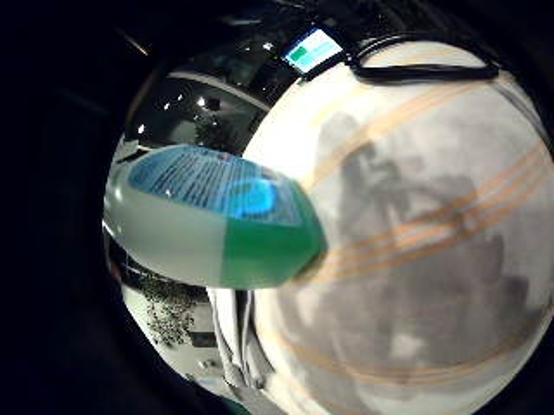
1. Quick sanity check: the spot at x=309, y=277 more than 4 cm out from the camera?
yep
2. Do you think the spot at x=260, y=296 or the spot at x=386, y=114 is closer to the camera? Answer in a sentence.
Weighing the spot at x=260, y=296 against the spot at x=386, y=114 for camera distance, the nearer is the spot at x=386, y=114.
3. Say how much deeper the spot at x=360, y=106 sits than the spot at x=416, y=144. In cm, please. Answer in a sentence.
The extra depth of the spot at x=360, y=106 over the spot at x=416, y=144 is 3.4 cm.
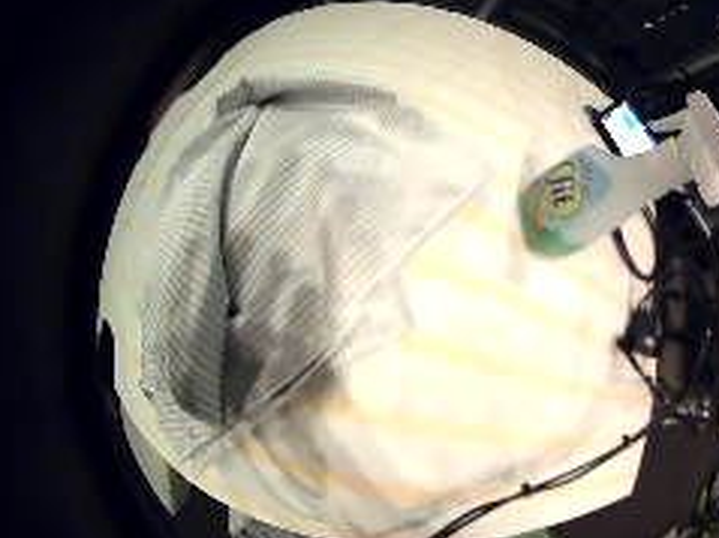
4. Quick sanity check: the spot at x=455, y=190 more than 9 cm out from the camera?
yep
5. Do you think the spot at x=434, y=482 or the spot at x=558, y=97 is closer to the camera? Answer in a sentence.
Weighing the spot at x=434, y=482 against the spot at x=558, y=97 for camera distance, the nearer is the spot at x=434, y=482.
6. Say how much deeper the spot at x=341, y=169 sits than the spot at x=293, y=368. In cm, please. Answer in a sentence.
The extra depth of the spot at x=341, y=169 over the spot at x=293, y=368 is 5.4 cm.
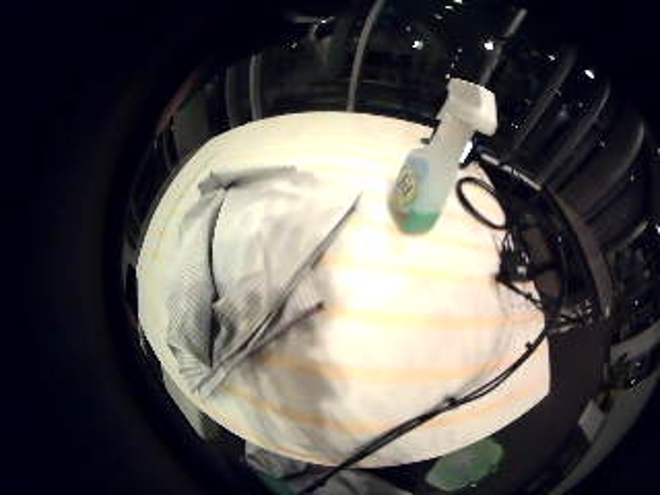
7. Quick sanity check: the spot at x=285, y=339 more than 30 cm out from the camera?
nope
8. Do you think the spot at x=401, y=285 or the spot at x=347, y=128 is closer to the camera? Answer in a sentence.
Weighing the spot at x=401, y=285 against the spot at x=347, y=128 for camera distance, the nearer is the spot at x=401, y=285.
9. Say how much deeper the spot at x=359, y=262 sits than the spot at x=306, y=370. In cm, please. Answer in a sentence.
The extra depth of the spot at x=359, y=262 over the spot at x=306, y=370 is 7.4 cm.
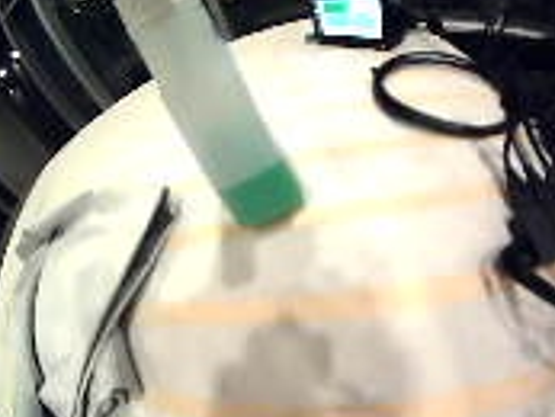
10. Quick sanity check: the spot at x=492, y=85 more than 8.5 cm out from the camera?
yep
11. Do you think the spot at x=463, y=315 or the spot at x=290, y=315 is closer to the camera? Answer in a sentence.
Weighing the spot at x=463, y=315 against the spot at x=290, y=315 for camera distance, the nearer is the spot at x=463, y=315.
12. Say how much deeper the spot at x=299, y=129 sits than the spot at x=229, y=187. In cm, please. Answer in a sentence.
The extra depth of the spot at x=299, y=129 over the spot at x=229, y=187 is 9.4 cm.
